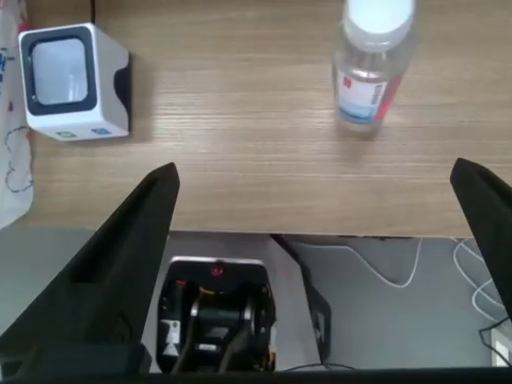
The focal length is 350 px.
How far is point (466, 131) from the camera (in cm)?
37.6
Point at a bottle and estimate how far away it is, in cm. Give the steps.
Location: (370, 60)
Edges: (333, 66), (406, 66)
Size in pixels = 406 - 333 = 73 px
Real size ≈ 4.9 cm
Depth = focal length · real size / size in pixels = 350 · 4.9 / 73 = 23.5 cm
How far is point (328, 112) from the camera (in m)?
0.396
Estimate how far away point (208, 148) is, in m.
0.411
